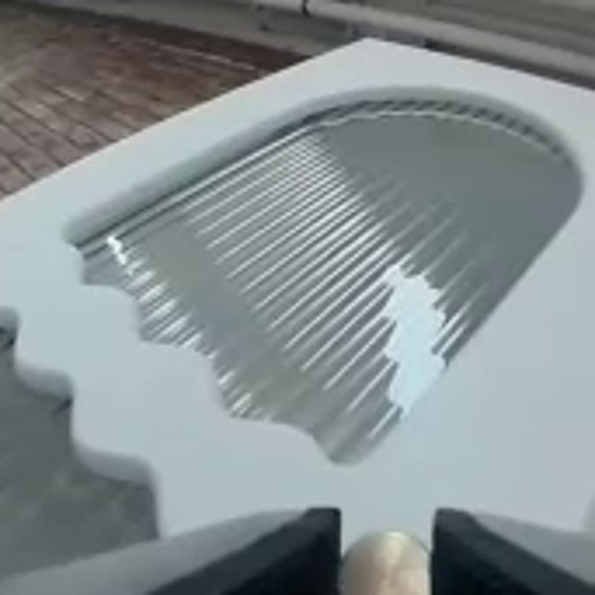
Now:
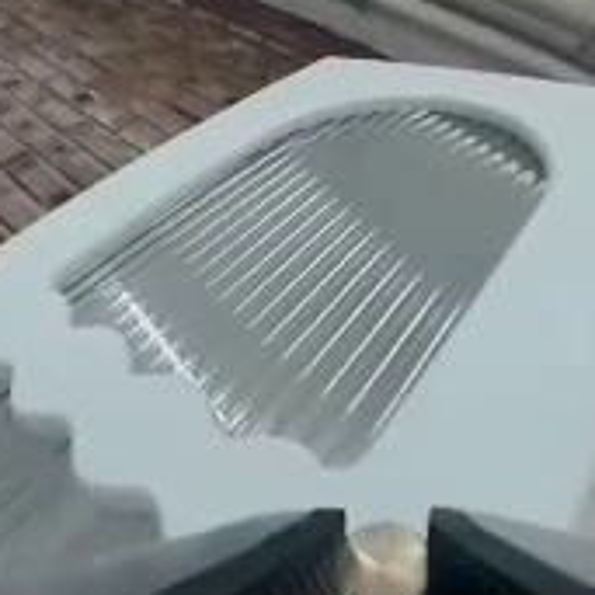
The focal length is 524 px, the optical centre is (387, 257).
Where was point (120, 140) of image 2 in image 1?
hidden
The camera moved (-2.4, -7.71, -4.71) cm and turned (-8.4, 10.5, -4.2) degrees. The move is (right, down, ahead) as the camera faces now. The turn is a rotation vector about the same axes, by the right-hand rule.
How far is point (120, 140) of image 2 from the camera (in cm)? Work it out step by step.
Same point in image 1: hidden, so can't triangulate
Depth ≈ 80.2 cm
